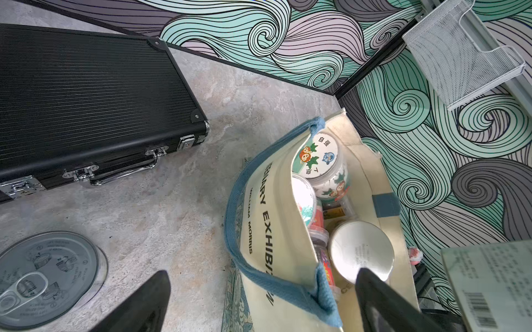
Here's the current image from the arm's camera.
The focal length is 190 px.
How far is it from the fingertips to the silver lid near x=361, y=247 (centimetres)? Format: JSON -> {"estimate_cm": 23.7}
what's the side-to-side gap from the fingers to the tin can near x=54, y=265
[centimetres] Format: JSON Count right as positive. -> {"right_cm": -19.3}
How far must I translate sideways so my jaws align with the cartoon-sticker lid near x=316, y=157 (centimetres)? Format: JSON Count right as positive. -> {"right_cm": 8.2}
How much does the wrist need to advance for the fingertips to be even with the cartoon-sticker lid near x=316, y=157 (centimetres)? Format: JSON -> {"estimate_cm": 19.7}
How far is the tin can near x=54, y=265 beyond where the jaws currently end, along the gripper axis (centimetres)? Format: JSON -> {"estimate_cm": 5.4}
